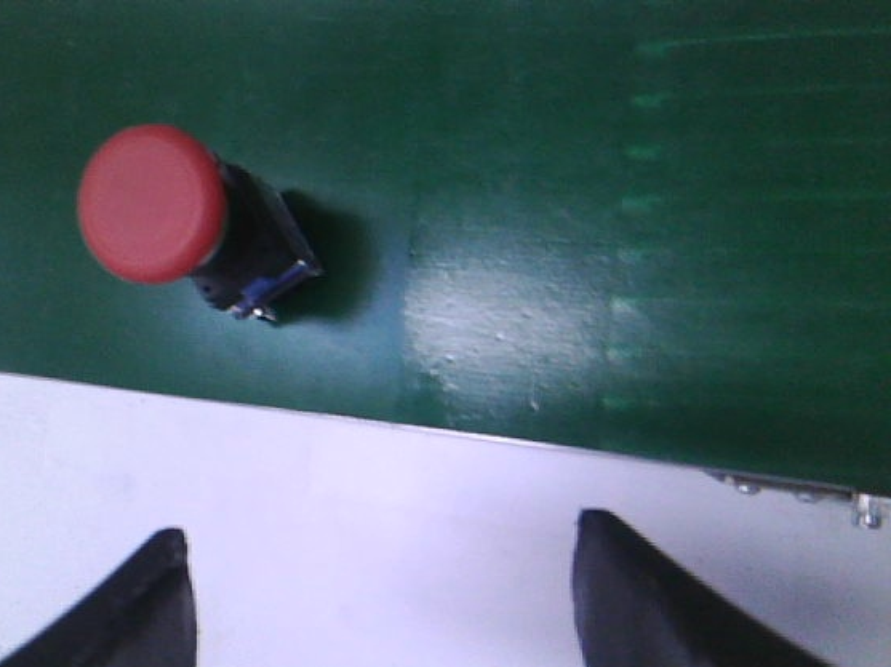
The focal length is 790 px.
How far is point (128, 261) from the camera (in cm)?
19.8
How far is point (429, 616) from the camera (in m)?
0.31
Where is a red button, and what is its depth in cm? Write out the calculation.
Location: (152, 199)
Edges: (152, 125), (152, 282)
Span in the image = 282 - 125 = 157 px
Real span ≈ 4.0 cm
Depth = focal length · real span / span in the image = 790 · 4.0 / 157 = 20.1 cm
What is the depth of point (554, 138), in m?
0.23
